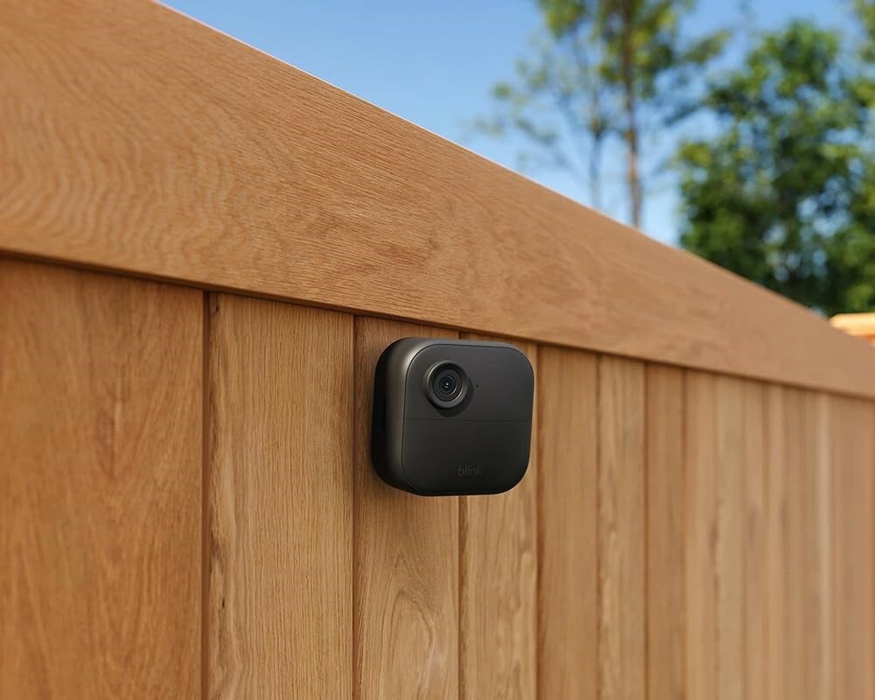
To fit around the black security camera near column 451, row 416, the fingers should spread 7.1 centimeters.
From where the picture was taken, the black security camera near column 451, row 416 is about 58.7 centimeters away.
